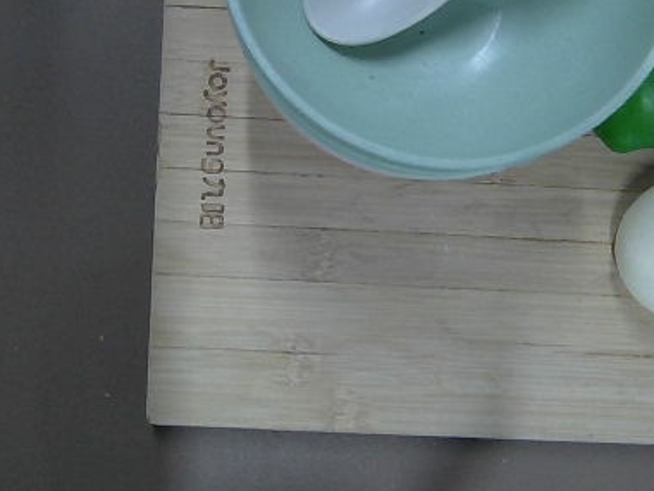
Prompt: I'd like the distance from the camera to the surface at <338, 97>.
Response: That's 25.8cm.

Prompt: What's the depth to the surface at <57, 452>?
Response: 35.6cm, roughly.

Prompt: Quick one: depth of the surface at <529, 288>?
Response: Roughly 34.0cm.

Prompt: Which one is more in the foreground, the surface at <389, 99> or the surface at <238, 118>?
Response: The surface at <389, 99>, it seems.

